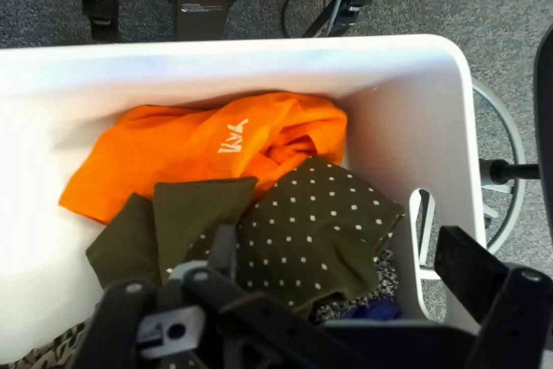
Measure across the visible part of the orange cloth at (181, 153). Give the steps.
Actual size ≈ 22.2 cm
Endpoints: (73, 174), (347, 122)
Size in the image = sqrt((347 - 73)^2 + (174 - 122)^2) = 279 px
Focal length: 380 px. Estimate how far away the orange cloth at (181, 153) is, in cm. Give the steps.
Depth = focal length * actual size / size in the image = 380 * 22.2 / 279 = 30.2 cm
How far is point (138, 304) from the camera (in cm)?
10.0
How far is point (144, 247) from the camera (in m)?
0.276
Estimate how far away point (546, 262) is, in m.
1.265
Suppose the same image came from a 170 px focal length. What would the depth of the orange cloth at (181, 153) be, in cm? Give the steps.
Depth = focal length * actual size / size in the image = 170 * 22.2 / 279 = 13.5 cm
